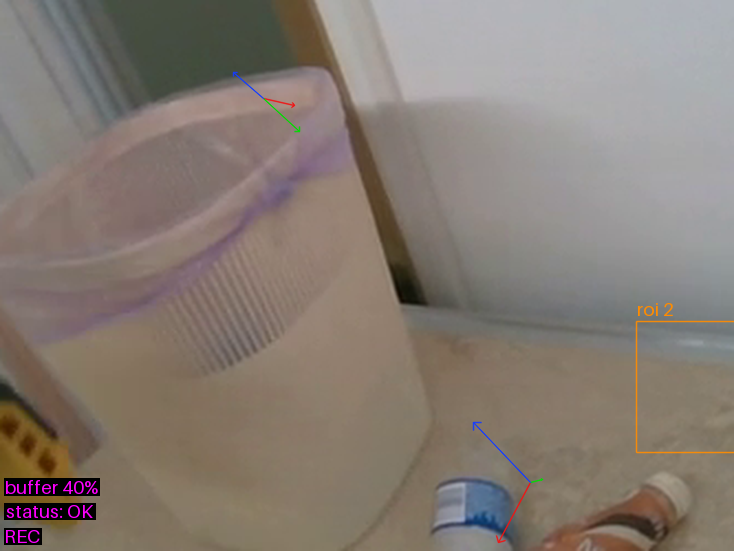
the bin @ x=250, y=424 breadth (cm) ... 25.8
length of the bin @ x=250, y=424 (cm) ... 37.8
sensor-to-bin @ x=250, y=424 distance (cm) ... 58.1
